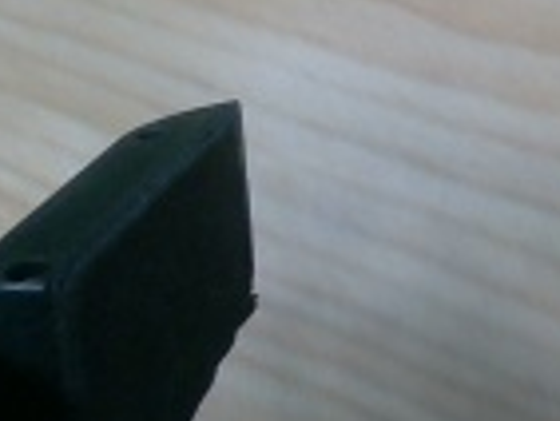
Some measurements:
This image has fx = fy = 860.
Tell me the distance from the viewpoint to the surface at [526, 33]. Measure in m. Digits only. 0.145
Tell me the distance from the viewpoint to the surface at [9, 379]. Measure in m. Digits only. 0.071
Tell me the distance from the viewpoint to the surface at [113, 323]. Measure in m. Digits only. 0.074
